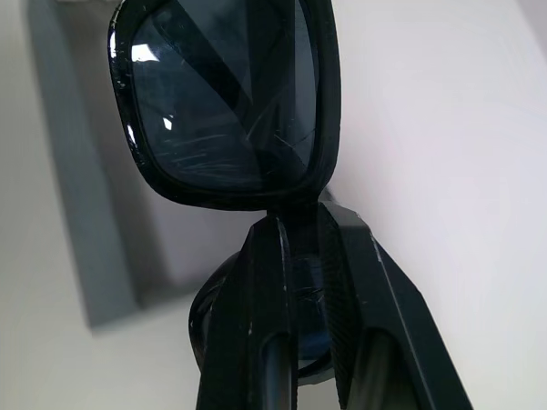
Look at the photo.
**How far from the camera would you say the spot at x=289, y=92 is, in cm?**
9.4 cm.

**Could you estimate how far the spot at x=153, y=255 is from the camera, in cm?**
Maybe 16.1 cm.

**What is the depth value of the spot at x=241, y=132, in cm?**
Its depth is about 9.5 cm.

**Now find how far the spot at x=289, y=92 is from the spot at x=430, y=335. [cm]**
6.5 cm or so.

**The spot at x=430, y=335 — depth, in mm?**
Its depth is about 62 mm.

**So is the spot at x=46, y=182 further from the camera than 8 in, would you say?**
No.

